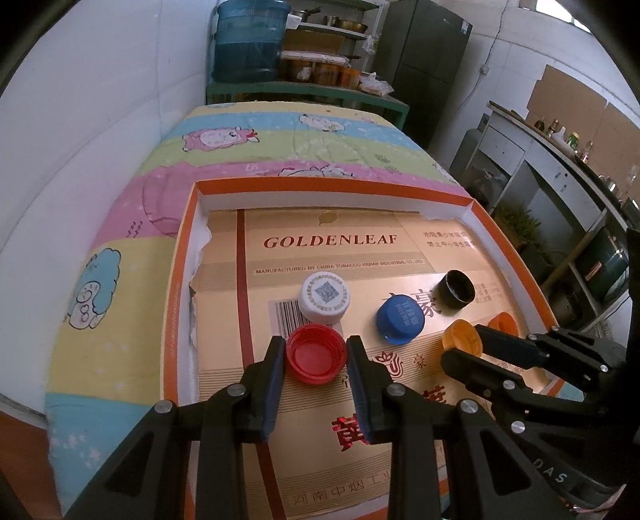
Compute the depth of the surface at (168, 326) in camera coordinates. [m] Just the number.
0.099
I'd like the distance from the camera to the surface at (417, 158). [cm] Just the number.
37.7
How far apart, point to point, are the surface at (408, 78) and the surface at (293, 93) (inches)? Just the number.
53.0
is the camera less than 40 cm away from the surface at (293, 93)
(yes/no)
no
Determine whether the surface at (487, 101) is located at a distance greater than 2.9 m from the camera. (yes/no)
no
